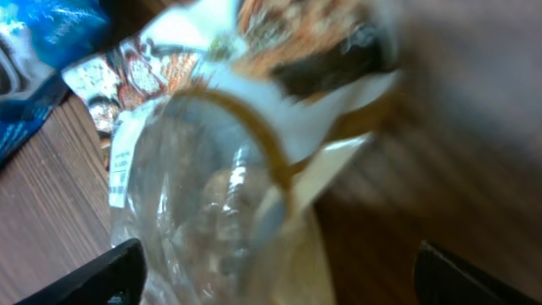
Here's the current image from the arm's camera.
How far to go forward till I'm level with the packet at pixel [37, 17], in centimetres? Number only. 4.9
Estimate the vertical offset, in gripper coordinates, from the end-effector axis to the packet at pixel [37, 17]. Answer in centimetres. up by 6.5
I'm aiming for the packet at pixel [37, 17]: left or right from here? left
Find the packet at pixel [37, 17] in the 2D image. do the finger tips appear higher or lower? lower
